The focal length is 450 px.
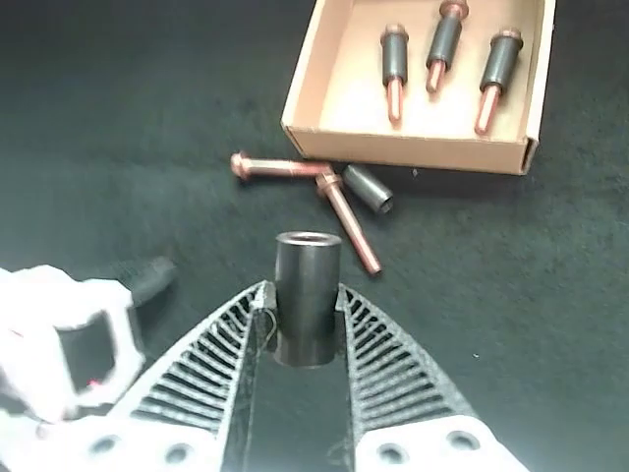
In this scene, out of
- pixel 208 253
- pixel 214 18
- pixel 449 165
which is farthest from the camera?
pixel 214 18

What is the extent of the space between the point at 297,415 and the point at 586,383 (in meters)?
0.156

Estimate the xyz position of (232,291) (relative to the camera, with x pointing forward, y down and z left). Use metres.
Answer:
(0.316, 0.044, 0.055)

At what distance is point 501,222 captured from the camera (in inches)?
10.63

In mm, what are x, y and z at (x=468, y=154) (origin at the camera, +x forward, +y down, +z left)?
(264, -44, -94)

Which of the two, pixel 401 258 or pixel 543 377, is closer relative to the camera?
pixel 543 377

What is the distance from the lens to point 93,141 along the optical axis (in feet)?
1.324

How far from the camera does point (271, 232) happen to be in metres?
0.326

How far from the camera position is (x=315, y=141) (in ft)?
0.970

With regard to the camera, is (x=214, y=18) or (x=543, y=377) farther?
(x=214, y=18)

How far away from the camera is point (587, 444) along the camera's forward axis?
21.4cm

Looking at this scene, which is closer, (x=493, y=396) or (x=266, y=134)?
(x=493, y=396)

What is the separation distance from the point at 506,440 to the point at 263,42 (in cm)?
33.8

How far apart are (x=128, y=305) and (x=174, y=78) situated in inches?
8.81

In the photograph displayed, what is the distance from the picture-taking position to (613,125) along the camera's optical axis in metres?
0.269

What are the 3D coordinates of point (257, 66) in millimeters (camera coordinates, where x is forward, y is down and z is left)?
(376, -137, 43)

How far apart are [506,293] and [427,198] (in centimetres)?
7.8

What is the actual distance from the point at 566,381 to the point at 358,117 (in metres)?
0.207

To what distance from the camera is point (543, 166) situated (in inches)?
10.80

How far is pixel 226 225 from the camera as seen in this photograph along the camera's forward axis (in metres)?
0.342

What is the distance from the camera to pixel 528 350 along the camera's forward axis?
239mm

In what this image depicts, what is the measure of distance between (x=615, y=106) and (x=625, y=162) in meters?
0.039

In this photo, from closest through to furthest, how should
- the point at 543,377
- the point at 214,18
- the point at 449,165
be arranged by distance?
the point at 543,377, the point at 449,165, the point at 214,18
